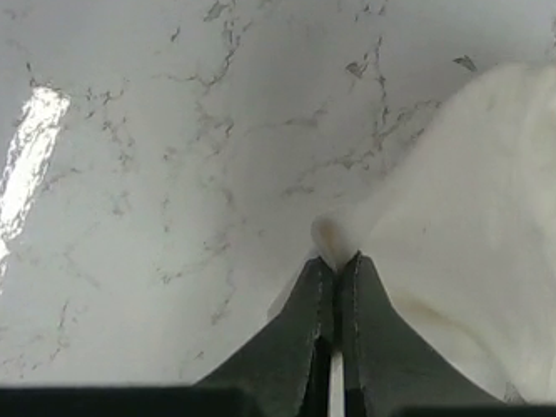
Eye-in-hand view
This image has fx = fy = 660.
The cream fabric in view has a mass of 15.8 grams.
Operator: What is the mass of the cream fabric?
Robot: 15.8 grams
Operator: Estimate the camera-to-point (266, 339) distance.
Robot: Looks like 9.7 centimetres.
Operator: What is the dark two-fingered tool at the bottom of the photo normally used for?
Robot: Gripping and picking things up
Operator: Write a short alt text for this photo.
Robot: A dark gripper holds the edge of a cream cloth over a white surface with grey marbled veins.
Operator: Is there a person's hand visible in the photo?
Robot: No, there is no hand in view.
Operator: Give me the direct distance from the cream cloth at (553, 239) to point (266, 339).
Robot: Best guess: 25.3 centimetres.
